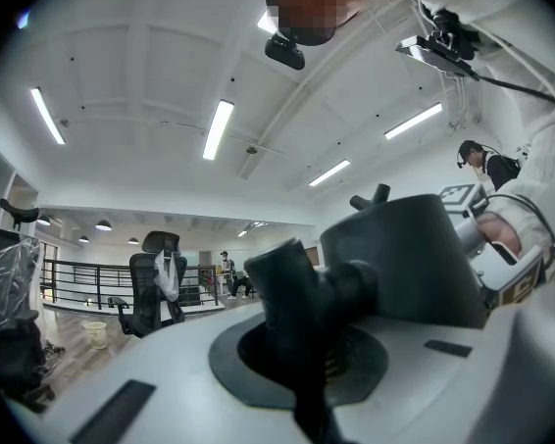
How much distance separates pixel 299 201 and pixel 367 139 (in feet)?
9.830

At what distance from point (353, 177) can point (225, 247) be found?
4946mm

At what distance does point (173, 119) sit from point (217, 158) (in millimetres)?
1424

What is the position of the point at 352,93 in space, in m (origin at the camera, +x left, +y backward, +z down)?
(-1.387, -2.103, -2.504)

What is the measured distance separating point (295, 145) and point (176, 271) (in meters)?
3.581

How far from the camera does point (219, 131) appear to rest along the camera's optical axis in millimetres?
2351

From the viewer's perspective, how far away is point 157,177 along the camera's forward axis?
299.1 cm

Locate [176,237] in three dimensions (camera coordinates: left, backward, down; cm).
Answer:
(89.3, -117.3, 13.4)

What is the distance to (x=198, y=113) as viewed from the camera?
2357 mm

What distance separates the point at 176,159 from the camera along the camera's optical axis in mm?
3271

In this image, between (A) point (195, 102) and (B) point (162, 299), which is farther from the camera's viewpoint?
(A) point (195, 102)

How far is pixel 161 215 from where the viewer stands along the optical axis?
9.799 ft

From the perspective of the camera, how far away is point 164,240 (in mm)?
1065

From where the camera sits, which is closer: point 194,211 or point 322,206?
point 194,211

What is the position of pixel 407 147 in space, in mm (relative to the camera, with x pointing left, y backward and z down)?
(-3233, -2696, -1925)

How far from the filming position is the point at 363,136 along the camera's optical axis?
10.142 feet

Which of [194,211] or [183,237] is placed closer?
[194,211]

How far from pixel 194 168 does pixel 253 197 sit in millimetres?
1817

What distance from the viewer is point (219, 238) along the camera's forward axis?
5180mm

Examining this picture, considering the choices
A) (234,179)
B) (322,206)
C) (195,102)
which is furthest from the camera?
(322,206)

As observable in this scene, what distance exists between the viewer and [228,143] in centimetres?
320.8

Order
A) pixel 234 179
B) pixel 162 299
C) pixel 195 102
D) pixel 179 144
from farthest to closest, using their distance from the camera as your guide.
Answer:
pixel 234 179 → pixel 179 144 → pixel 195 102 → pixel 162 299

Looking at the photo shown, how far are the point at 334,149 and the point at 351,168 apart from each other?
990 millimetres
